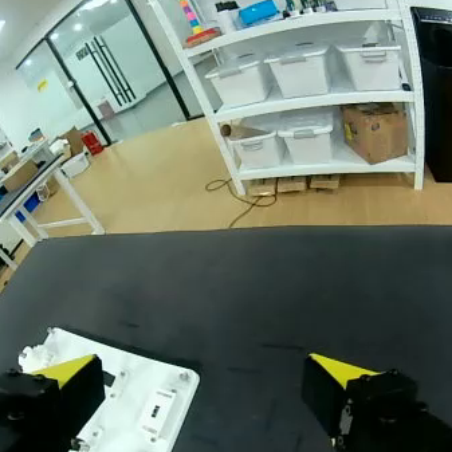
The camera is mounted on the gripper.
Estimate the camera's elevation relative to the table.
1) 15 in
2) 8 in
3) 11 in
3
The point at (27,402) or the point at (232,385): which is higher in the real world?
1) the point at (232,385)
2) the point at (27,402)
2
